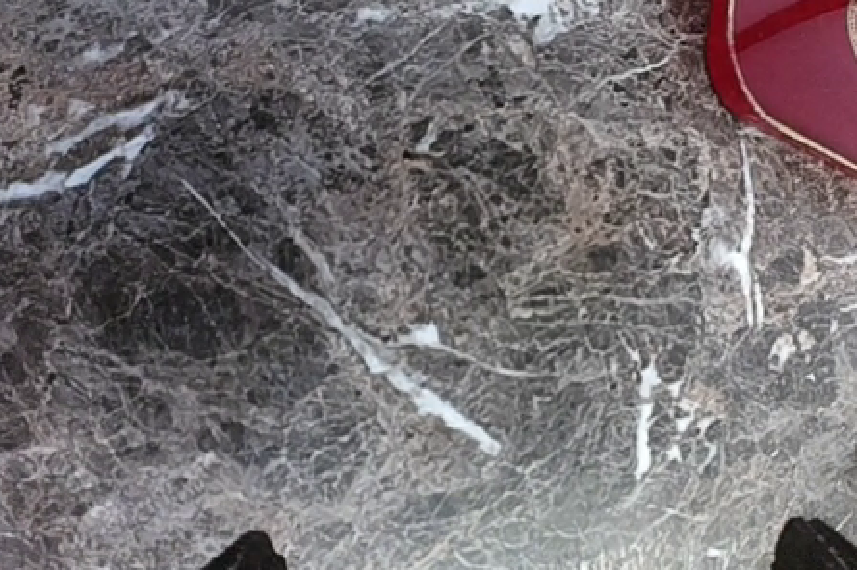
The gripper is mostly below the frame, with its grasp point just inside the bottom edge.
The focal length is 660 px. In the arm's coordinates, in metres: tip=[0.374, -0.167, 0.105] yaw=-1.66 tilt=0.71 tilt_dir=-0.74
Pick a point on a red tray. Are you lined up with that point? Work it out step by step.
Red tray: at (825, 24)
Where the gripper would land if lowered vertically: (381, 453)
Gap right in the image ~ 0.196 m
Gap up in the image ~ 0.163 m
Image right, in the arm's axes = (cos(yaw), sin(yaw)) = (cos(-1.66), sin(-1.66)) = (-0.089, -0.996)
Image up, in the arm's axes = (-sin(yaw), cos(yaw)) = (0.996, -0.089)
Move = gap right * image right + gap up * image up = 0.196 * (-0.089, -0.996) + 0.163 * (0.996, -0.089) = (0.145, -0.210) m
New position = tip + move = (0.374, -0.167) + (0.145, -0.210) = (0.519, -0.377) m
Length of the move = sqrt(0.145**2 + (-0.210)**2) = 0.255 m
Lined up (within 0.02 m)? 0.255 >= 0.02, so no
